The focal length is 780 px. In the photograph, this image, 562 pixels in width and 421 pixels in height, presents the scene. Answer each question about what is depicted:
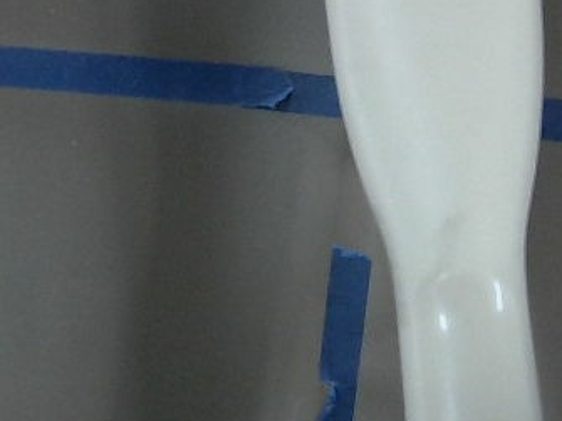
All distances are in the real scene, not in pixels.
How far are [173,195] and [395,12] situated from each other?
0.277 feet

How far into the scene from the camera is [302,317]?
190 millimetres

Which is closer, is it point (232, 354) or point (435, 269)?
point (435, 269)

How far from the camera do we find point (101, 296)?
199mm

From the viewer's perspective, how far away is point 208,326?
194 millimetres

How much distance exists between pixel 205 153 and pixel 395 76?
0.07m

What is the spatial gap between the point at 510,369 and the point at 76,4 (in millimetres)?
134

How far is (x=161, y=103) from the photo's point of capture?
191mm

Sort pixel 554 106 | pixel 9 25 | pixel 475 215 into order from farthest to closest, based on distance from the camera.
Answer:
pixel 9 25
pixel 554 106
pixel 475 215

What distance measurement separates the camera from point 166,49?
0.19 m

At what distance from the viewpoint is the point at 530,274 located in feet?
0.59

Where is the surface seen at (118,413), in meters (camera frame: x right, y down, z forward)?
(-0.040, 0.050, 0.201)

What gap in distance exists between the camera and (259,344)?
0.631ft

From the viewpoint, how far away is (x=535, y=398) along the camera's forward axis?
12.8 centimetres

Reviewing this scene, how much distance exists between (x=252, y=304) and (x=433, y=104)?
0.08 metres

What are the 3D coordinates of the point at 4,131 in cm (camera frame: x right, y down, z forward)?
(-6.7, -1.9, 20.0)

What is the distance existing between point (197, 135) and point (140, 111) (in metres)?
0.01

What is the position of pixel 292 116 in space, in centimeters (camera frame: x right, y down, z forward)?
(0.3, -2.2, 18.6)

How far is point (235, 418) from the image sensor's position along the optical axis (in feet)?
0.64

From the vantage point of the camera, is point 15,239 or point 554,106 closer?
point 554,106

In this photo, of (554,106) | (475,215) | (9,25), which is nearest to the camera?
(475,215)

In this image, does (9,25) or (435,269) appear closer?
(435,269)

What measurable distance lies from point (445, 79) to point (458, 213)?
0.02 m
